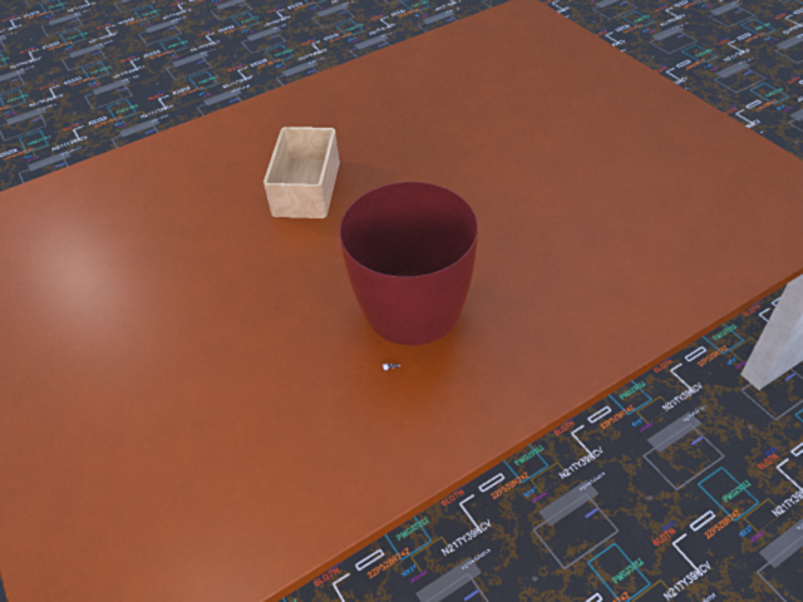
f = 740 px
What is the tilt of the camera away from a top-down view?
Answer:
41°
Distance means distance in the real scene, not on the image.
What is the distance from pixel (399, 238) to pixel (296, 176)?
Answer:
35 cm
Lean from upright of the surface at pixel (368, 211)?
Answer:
2°
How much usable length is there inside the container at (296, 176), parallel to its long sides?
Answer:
17 cm
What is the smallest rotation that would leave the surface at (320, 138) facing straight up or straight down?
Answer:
90°
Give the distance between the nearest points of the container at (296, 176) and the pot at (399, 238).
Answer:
19 cm
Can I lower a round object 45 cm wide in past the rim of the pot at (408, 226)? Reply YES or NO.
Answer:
NO
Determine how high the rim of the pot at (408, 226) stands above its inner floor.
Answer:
19 cm
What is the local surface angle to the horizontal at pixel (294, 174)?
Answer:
0°
